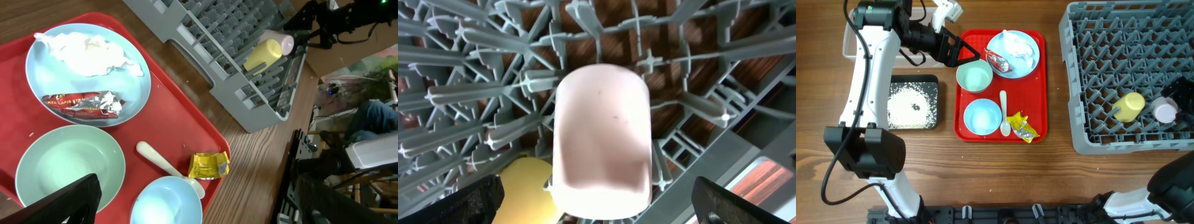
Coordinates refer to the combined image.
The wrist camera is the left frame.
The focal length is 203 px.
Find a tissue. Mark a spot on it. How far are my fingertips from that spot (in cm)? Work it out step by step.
Where the fingertips would meet: pixel (197, 184), depth ~ 9.5 cm
Tissue: pixel (90, 53), depth ~ 31.6 cm
Forward = object depth - fingertip depth = 31.6 - 9.5 = 22.1 cm
Right of the fingertips ~ -17.1 cm
Down from the fingertips ~ -12.8 cm
Total distance = sqrt(forward**2 + right**2 + down**2) = sqrt(22.1**2 + (-17.1)**2 + (-12.8)**2) = 30.7 cm
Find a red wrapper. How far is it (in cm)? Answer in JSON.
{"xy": [81, 102], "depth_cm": 27.6}
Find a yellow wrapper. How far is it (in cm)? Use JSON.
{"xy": [208, 167], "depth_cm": 38.5}
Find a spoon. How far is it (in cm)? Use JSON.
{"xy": [162, 165], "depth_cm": 35.9}
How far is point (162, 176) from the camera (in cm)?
36.3
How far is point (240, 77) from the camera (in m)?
0.423
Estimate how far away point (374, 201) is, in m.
1.908
